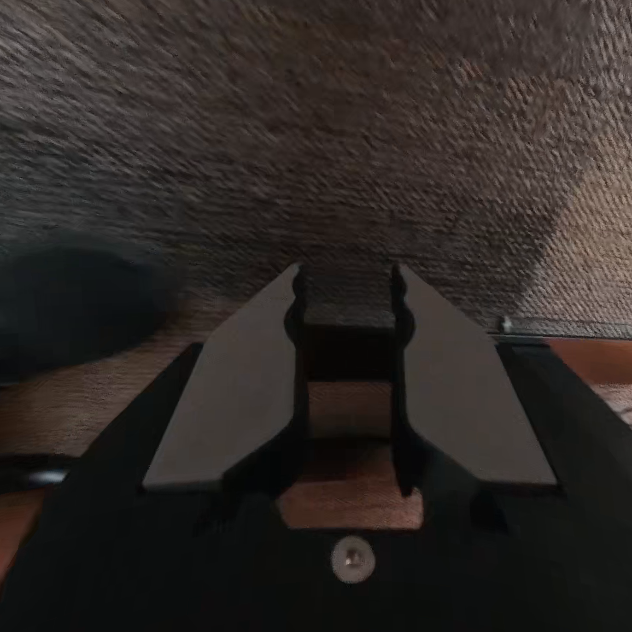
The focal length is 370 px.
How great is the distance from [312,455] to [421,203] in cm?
35.3

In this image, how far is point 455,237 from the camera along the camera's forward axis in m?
0.385

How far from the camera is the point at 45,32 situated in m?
0.274

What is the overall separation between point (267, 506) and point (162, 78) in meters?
0.333

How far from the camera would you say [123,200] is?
339mm

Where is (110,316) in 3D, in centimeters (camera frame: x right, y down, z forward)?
(-15.9, -0.1, 31.1)

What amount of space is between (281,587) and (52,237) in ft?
1.283

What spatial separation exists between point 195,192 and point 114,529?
12.69 inches

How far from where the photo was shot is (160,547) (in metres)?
0.058

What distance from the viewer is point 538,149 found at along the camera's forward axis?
34.2 centimetres

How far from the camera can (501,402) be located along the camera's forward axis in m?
0.076

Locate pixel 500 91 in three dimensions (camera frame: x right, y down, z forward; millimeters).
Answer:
(168, -203, 312)

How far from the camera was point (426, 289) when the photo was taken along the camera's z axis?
0.377ft

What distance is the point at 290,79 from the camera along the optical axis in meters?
0.297

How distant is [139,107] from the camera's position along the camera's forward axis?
0.990ft

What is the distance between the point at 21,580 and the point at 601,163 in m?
0.492

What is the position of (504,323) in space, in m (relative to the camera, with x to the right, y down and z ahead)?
(0.245, 0.008, 0.456)

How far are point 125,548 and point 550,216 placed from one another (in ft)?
1.500
